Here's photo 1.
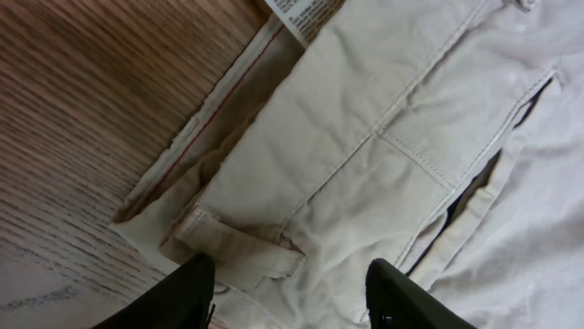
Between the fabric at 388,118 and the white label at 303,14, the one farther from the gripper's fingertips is the white label.
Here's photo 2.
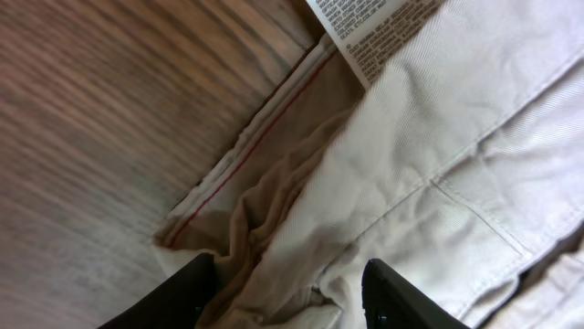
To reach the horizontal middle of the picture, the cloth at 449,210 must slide left.
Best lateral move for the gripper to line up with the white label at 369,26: right.
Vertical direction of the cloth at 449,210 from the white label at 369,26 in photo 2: down
